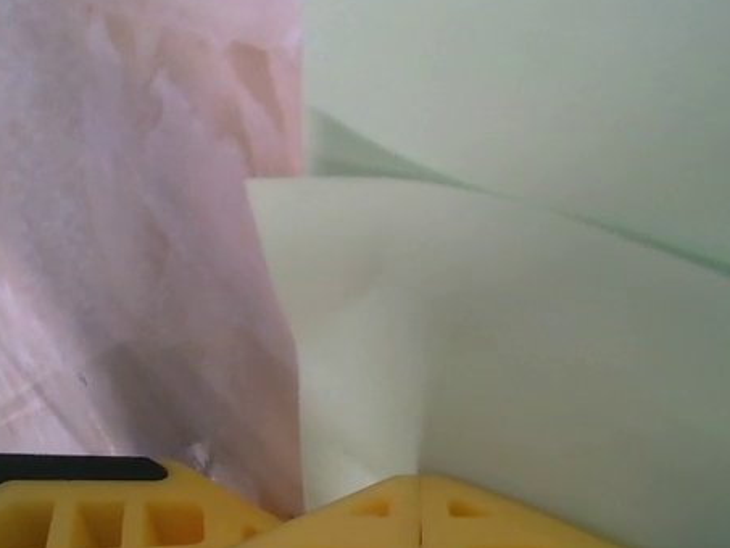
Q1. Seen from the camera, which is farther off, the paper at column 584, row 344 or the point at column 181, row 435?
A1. That's the point at column 181, row 435.

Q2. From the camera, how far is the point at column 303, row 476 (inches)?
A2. 4.4 inches or so.

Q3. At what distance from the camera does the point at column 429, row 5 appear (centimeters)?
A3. The point at column 429, row 5 sits about 6.8 centimeters away.

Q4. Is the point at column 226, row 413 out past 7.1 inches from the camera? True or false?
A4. false

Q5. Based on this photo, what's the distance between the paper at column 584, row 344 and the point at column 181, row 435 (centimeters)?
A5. Best guess: 10.2 centimeters.

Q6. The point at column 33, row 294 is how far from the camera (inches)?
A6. Estimated at 7.1 inches.

